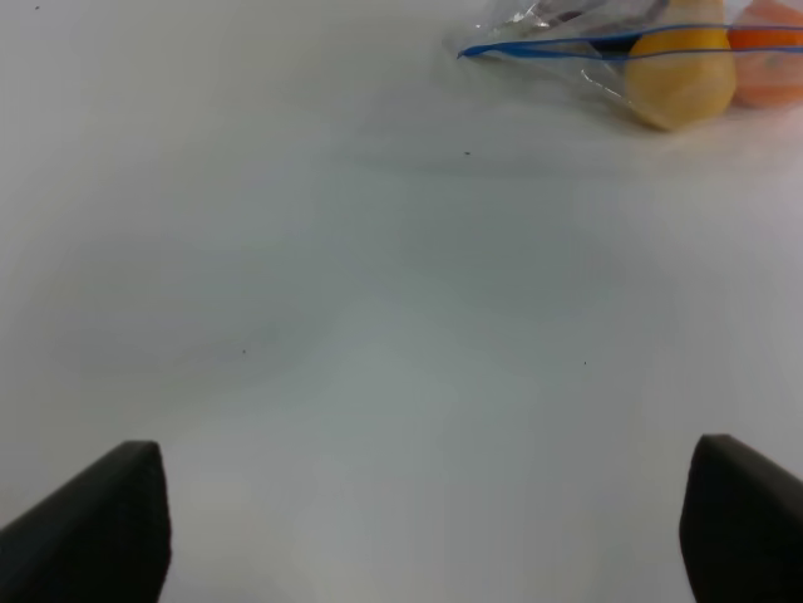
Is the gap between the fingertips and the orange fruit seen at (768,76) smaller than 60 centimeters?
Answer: Yes
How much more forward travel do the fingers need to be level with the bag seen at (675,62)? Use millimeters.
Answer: 357 millimeters
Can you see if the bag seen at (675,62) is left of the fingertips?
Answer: No
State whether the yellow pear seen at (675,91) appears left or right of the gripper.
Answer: Right
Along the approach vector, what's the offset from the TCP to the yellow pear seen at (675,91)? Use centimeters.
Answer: 36.2 centimeters
